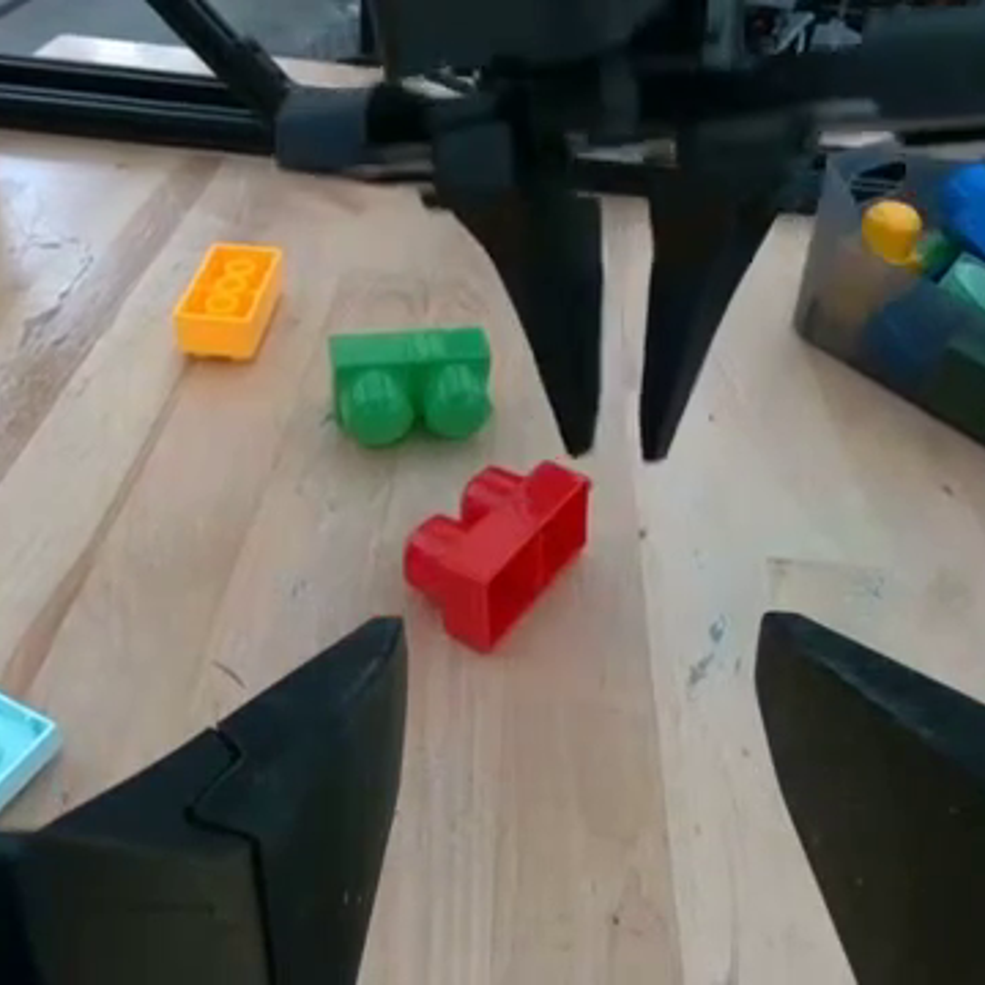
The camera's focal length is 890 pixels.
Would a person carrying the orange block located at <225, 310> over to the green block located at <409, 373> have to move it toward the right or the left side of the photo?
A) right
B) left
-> A
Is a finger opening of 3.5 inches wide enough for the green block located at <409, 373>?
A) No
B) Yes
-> B
